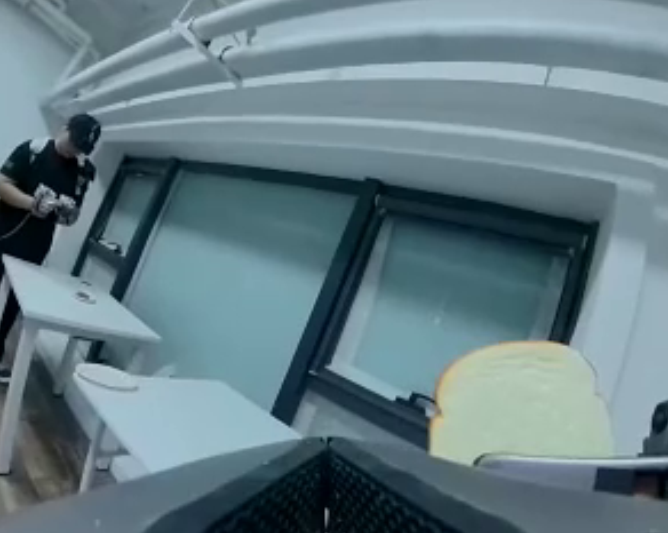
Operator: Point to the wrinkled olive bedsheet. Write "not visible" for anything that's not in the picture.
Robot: not visible
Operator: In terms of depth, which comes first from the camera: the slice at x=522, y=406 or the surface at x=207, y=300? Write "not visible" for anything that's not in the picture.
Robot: the slice at x=522, y=406
